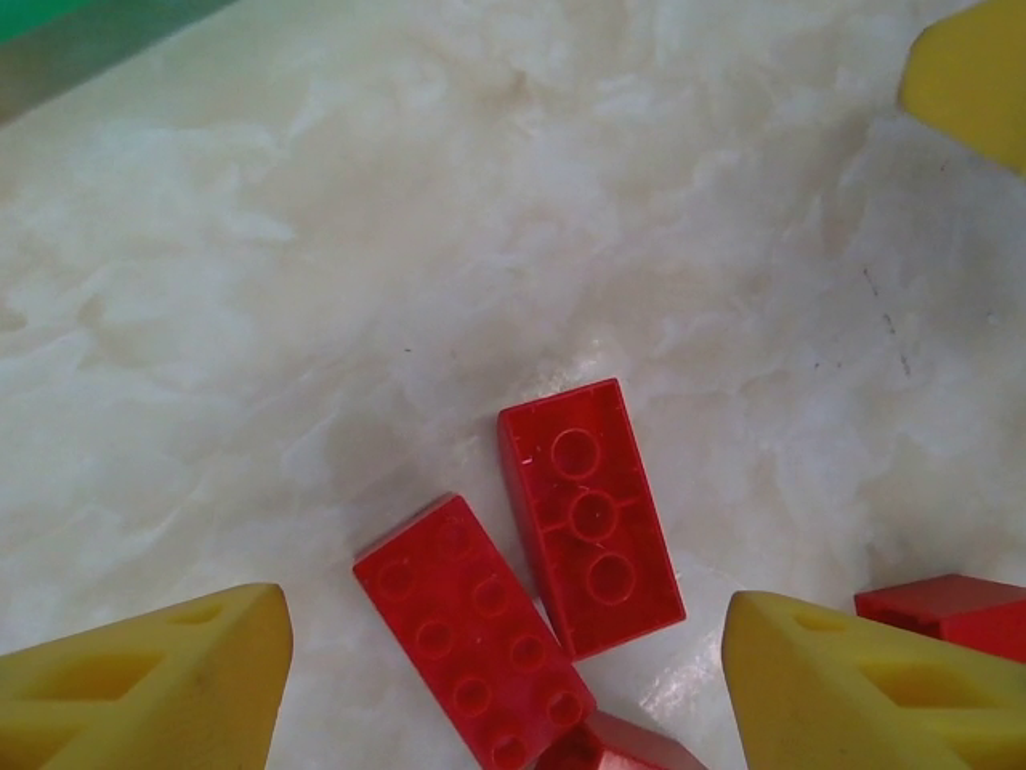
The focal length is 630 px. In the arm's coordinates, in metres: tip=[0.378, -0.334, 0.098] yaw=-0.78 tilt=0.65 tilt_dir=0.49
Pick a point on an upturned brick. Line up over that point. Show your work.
Upturned brick: pixel (592, 517)
Where the gripper would land: (451, 570)
Error right in the image ≈ 0.034 m
Error up in the image ≈ 0.013 m
Image right, in the arm's axes = (cos(yaw), sin(yaw)) = (cos(-0.78), sin(-0.78)) = (0.711, -0.703)
Image up, in the arm's axes = (-sin(yaw), cos(yaw)) = (0.703, 0.711)
Move = error right × image right + error up × image up = 0.034 × (0.711, -0.703) + 0.013 × (0.703, 0.711) = (0.033, -0.015) m
Target = tip + move = (0.378, -0.334) + (0.033, -0.015) = (0.411, -0.349) m
Length of the move = √(0.033² + (-0.015)²) = 0.036 m
Lined up before the move (within 0.02 m)? 0.036 ≥ 0.02, so no
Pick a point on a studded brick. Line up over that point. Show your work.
Studded brick: pixel (473, 631)
Where the gripper would land: (451, 570)
Error right in the image ≈ 0.006 m
Error up in the image ≈ -0.014 m
Image right, in the arm's axes = (cos(yaw), sin(yaw)) = (cos(-0.78), sin(-0.78)) = (0.711, -0.703)
Image up, in the arm's axes = (-sin(yaw), cos(yaw)) = (0.703, 0.711)
Move = error right × image right + error up × image up = 0.006 × (0.711, -0.703) + (-0.014) × (0.703, 0.711) = (-0.006, -0.014) m
Target = tip + move = (0.378, -0.334) + (-0.006, -0.014) = (0.372, -0.348) m
Length of the move = √((-0.006)² + (-0.014)²) = 0.015 m
Lined up before the move (within 0.02 m)? 0.015 < 0.02, so yes
